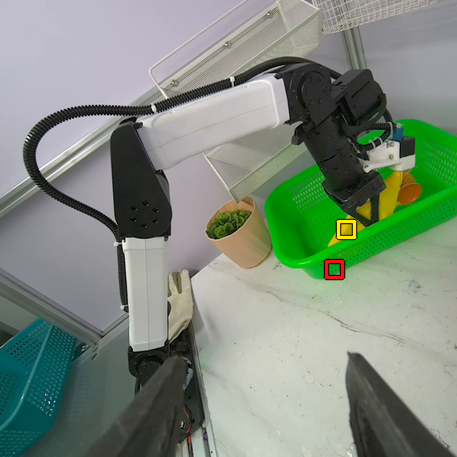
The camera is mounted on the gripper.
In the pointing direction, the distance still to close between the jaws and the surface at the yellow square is 34.2cm.
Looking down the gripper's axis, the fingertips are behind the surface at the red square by 33.2cm.
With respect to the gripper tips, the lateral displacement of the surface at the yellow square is 15.8cm right.
